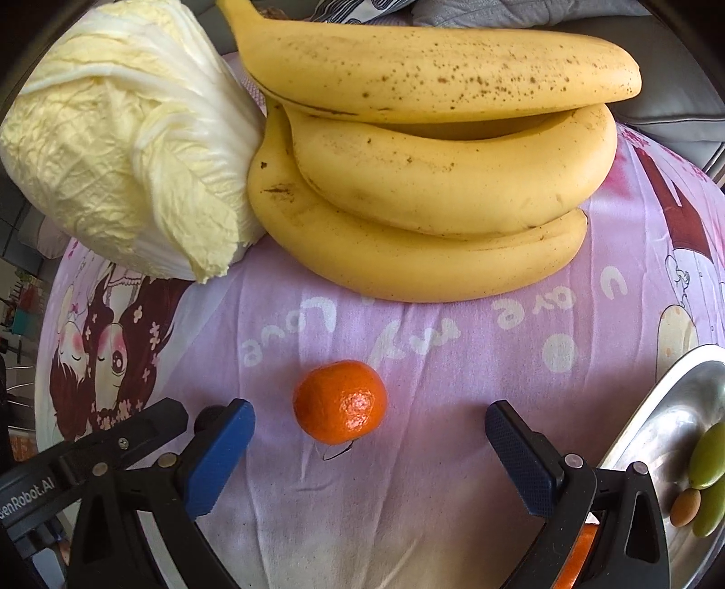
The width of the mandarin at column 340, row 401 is 0.04 m.
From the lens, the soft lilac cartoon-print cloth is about 0.10 m away.
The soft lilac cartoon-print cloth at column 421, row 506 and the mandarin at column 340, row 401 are 0.06 m apart.
